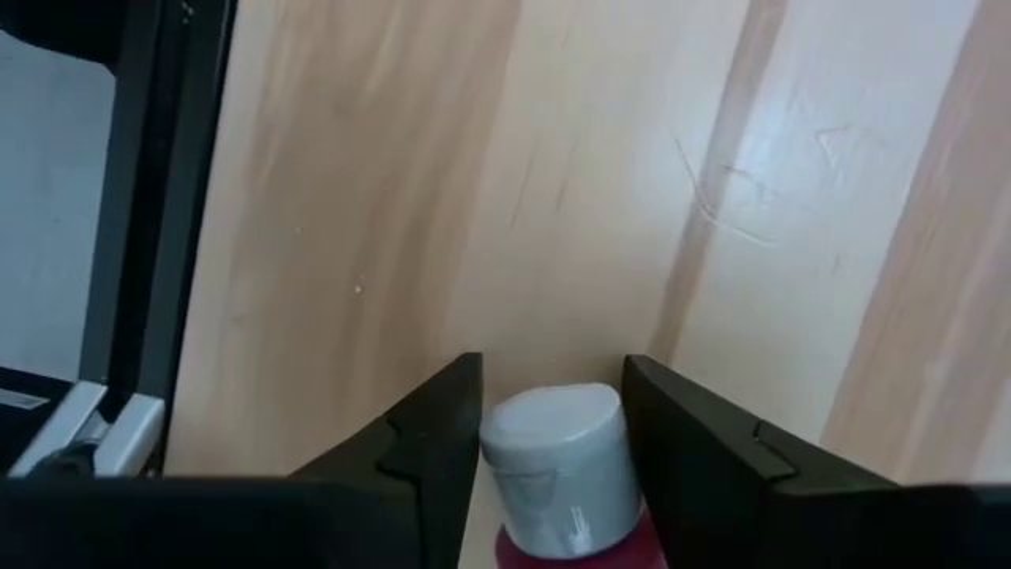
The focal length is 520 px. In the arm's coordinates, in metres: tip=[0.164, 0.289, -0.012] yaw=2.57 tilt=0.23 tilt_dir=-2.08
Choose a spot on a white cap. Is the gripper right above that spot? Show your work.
White cap: pixel (553, 460)
Going straight down, the gripper lands at: (555, 374)
Offset right in the image ≈ -0.002 m
Offset up in the image ≈ -0.006 m
Image right, in the arm's axes = (cos(yaw), sin(yaw)) = (cos(2.57), sin(2.57)) = (-0.841, 0.541)
Image up, in the arm's axes = (-sin(yaw), cos(yaw)) = (-0.541, -0.841)
Move = offset right × image right + offset up × image up = -0.002 × (-0.841, 0.541) + (-0.006) × (-0.541, -0.841) = (0.005, 0.004) m
New position = tip + move = (0.164, 0.289) + (0.005, 0.004) = (0.169, 0.293) m
Length of the move = √(0.005² + 0.004²) = 0.006 m
Lined up (within 0.02 m)? 0.006 < 0.02, so yes
